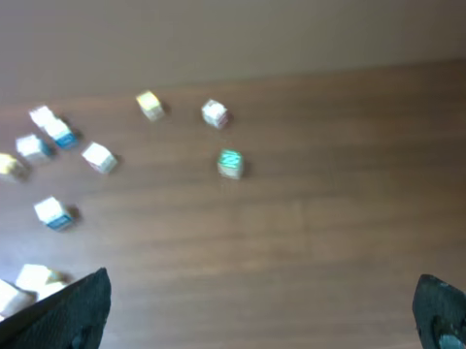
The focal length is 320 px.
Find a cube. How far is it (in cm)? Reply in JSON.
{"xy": [231, 160], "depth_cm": 50.1}
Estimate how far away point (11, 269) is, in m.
0.44
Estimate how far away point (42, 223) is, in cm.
47.9
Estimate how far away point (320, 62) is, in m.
0.64
